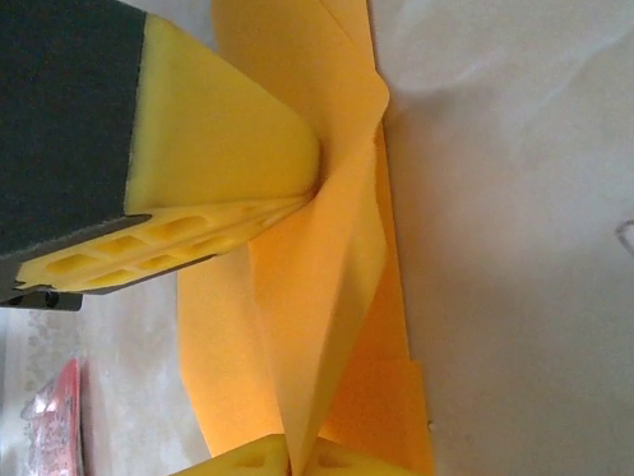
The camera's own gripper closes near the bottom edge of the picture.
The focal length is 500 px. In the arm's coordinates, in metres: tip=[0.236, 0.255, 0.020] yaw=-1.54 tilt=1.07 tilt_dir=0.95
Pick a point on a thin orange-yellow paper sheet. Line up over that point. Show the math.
Thin orange-yellow paper sheet: at (295, 329)
Where the gripper would land: (347, 451)
Gap right in the image ~ -0.006 m
Gap up in the image ~ 0.024 m
Image right, in the arm's axes = (cos(yaw), sin(yaw)) = (cos(-1.54), sin(-1.54)) = (0.031, -1.000)
Image up, in the arm's axes = (-sin(yaw), cos(yaw)) = (1.000, 0.031)
Move = gap right * image right + gap up * image up = -0.006 * (0.031, -1.000) + 0.024 * (1.000, 0.031) = (0.024, 0.007) m
New position = tip + move = (0.236, 0.255) + (0.024, 0.007) = (0.260, 0.262) m
Length of the move = sqrt(0.024**2 + 0.007**2) = 0.025 m
Lined up before moving (within 0.02 m)? 0.025 >= 0.02, so no
